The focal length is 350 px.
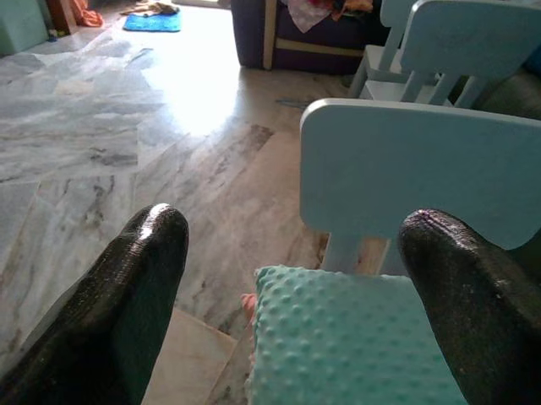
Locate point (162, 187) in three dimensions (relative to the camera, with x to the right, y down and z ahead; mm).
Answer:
(-403, -58, 1244)

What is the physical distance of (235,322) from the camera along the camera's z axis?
0.917m

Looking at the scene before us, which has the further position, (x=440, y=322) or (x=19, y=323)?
(x=19, y=323)

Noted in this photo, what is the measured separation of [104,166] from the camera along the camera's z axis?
51.06 inches

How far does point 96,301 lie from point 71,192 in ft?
4.303

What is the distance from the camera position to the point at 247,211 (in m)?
1.201

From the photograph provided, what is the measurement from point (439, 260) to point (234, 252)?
1.012 m

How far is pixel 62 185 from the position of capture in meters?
1.209

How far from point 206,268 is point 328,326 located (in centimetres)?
66.7

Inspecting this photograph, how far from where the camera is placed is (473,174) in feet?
1.506

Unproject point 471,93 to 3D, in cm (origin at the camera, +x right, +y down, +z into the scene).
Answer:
(61.1, -34.6, 107.3)

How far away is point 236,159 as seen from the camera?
4.568 ft

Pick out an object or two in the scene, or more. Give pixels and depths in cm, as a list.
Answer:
- pillow [355,342]: 40.1 cm

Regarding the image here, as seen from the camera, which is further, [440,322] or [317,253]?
[317,253]

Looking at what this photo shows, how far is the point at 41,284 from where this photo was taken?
94.0cm

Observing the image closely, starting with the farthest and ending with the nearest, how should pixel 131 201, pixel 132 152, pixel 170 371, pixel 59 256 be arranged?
pixel 132 152 → pixel 131 201 → pixel 59 256 → pixel 170 371

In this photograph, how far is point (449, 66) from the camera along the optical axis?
3.274 feet

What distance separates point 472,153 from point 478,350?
0.442 m
